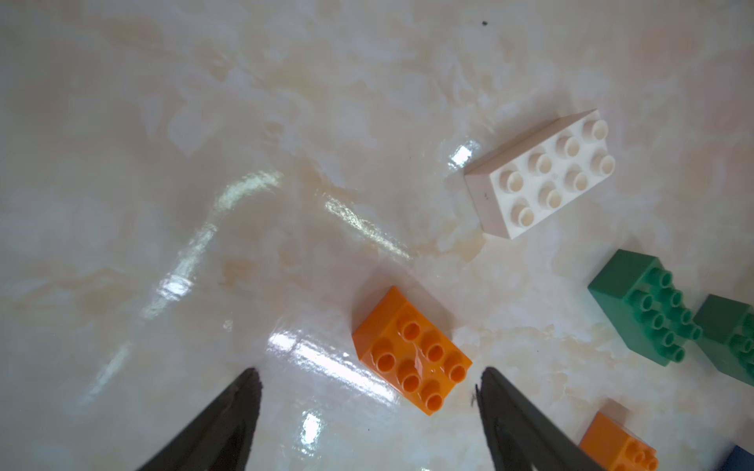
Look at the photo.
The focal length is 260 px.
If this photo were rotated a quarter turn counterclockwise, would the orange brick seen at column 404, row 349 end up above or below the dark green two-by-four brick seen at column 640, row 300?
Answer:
Below.
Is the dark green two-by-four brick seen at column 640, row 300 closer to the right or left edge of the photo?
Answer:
Right.
